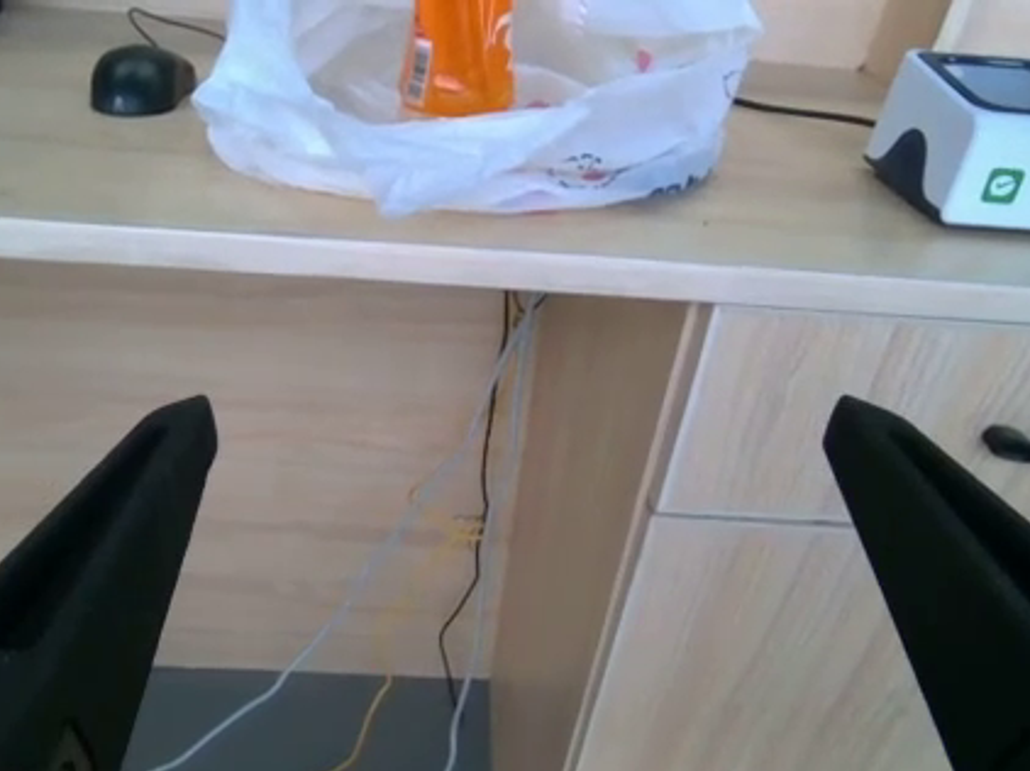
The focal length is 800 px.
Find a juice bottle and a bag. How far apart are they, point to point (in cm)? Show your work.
Juice bottle: pixel (455, 84), depth ≈ 45.8 cm
Bag: pixel (606, 137), depth ≈ 38.4 cm
Gap in the image plane ≈ 9.6 cm
Depth gap = 45.8 − 38.4 = 7.4 cm
Total distance = √(gap in the image plane² + depth gap²) = √(9.6² + 7.4²) = 12.1 cm
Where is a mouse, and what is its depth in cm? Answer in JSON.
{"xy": [145, 76], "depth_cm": 48.9}
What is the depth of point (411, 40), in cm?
46.3
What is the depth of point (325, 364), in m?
0.928
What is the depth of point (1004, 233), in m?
0.424
